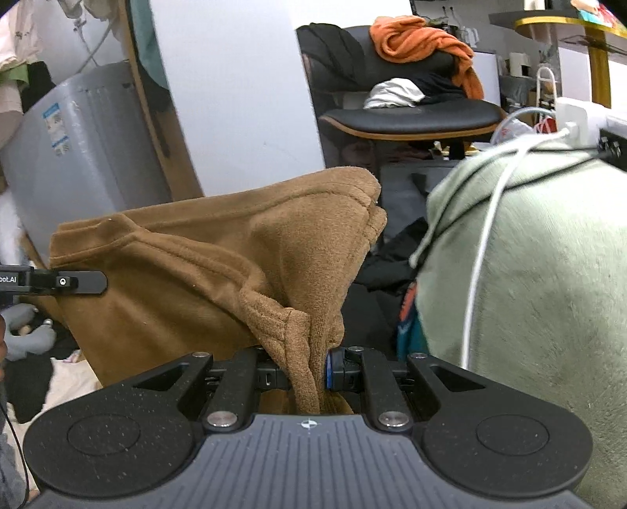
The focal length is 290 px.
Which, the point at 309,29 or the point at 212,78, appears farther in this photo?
the point at 309,29

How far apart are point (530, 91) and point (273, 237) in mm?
3009

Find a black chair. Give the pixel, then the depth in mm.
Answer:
(411, 117), 590 mm

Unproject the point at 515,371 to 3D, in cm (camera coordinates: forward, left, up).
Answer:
(13.5, -12.3, -6.4)

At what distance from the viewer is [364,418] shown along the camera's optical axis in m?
0.058

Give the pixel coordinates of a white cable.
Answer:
(481,250)

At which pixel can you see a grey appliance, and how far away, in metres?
[78, 149], 0.528 metres

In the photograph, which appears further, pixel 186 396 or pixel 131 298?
pixel 131 298

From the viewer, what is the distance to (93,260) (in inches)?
5.59

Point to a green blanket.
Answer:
(548,282)

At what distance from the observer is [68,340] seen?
746 millimetres

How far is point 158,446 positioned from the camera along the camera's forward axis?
43 mm

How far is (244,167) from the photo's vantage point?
1.631 feet

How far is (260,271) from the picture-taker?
0.125 metres

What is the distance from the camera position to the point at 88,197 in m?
0.587

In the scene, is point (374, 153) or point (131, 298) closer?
point (131, 298)

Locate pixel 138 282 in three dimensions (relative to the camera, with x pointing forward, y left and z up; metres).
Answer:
(0.143, 0.095, -0.010)

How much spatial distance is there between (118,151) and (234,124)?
0.490m

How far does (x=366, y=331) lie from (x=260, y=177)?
33.4cm

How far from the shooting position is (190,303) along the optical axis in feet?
0.457

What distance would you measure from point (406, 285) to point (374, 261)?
12.8cm
